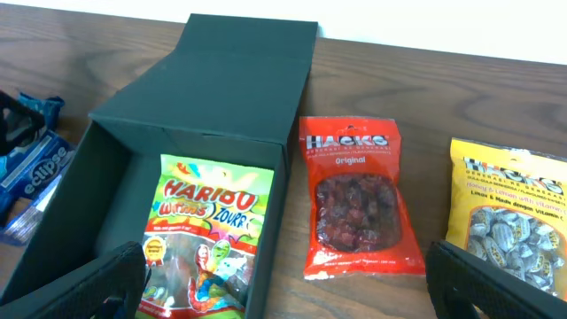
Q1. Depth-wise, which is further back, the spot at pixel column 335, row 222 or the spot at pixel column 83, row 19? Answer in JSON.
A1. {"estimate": "spot at pixel column 83, row 19"}

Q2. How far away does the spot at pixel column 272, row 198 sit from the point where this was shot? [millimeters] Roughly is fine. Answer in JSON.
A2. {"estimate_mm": 238}

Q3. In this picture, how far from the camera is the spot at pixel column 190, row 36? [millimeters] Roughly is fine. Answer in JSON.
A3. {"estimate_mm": 426}

